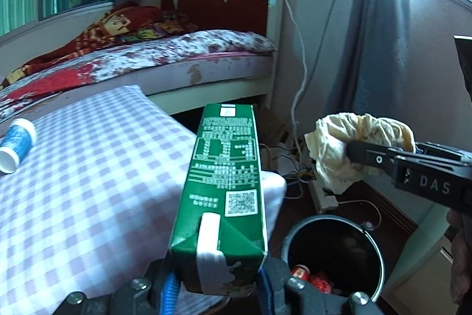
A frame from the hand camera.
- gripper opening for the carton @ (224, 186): 3.8 cm.
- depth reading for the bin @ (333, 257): 49.3 cm.
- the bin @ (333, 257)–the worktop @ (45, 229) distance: 59.6 cm.
